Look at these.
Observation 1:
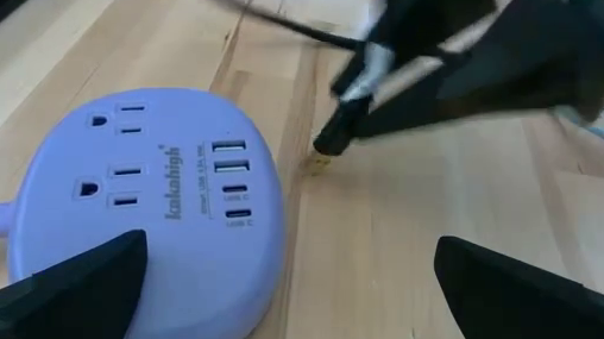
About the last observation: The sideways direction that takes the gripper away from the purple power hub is right.
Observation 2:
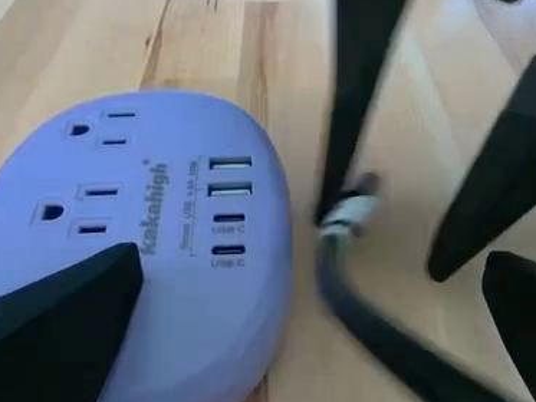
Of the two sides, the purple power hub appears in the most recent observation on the left.
